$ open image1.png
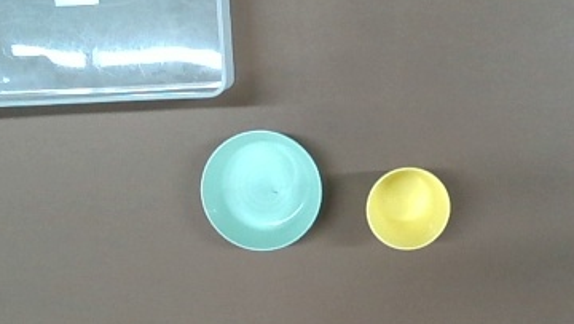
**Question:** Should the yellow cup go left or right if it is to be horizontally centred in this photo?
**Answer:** left

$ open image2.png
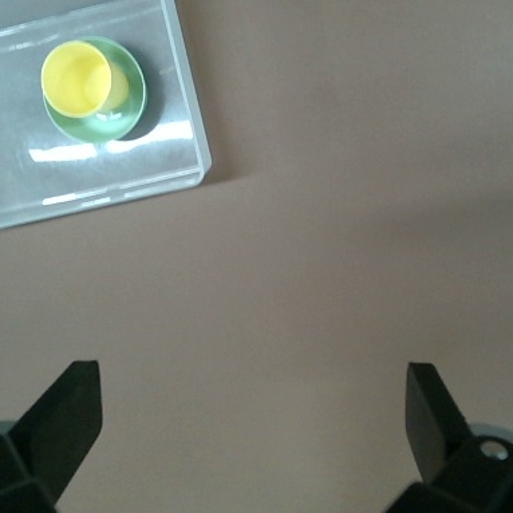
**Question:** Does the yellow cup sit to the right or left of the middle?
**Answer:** left

